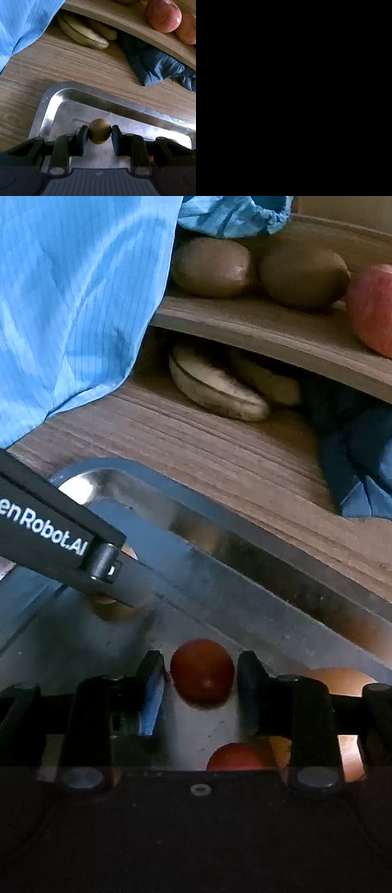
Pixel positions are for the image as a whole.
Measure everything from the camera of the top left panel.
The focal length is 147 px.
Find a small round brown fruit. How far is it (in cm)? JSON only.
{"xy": [100, 130], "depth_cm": 13.3}
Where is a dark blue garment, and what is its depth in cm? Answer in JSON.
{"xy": [156, 66], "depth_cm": 22.7}
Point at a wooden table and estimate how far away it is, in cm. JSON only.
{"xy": [68, 64], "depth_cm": 20.5}
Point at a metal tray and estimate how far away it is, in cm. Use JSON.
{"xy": [51, 102], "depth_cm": 16.2}
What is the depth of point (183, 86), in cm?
27.5
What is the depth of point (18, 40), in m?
0.17
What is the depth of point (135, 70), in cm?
23.9
